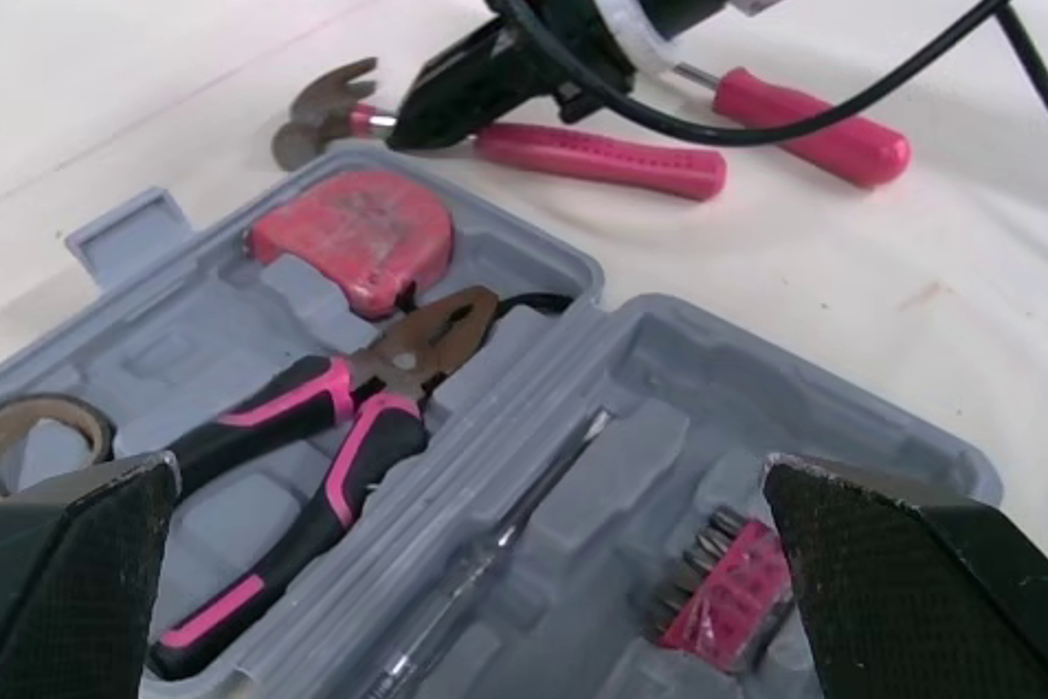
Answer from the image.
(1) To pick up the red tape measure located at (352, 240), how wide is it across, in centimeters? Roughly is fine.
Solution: 6 cm, roughly.
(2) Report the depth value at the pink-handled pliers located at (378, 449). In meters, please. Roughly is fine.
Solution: It's 0.24 m away.
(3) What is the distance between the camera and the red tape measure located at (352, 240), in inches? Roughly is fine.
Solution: It's 12 in away.
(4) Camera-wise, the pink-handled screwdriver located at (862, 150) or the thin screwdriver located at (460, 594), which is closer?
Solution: The thin screwdriver, I think.
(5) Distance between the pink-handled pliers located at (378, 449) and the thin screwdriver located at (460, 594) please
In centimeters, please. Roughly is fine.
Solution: Around 5 cm.
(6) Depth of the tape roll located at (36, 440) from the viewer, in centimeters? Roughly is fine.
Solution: That's 25 cm.
